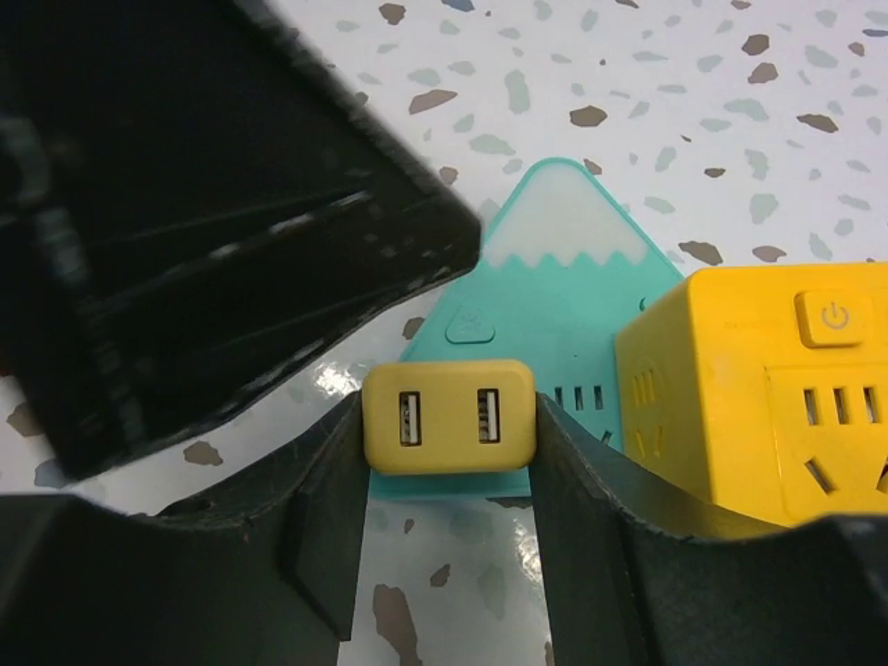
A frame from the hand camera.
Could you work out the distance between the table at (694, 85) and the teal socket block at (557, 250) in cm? 16.8 centimeters.
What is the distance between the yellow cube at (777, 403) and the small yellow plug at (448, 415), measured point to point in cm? 6.9 centimeters.
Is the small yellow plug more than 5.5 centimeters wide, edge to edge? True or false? False.
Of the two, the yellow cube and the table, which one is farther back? The table.
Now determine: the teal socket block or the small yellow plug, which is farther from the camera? The teal socket block.
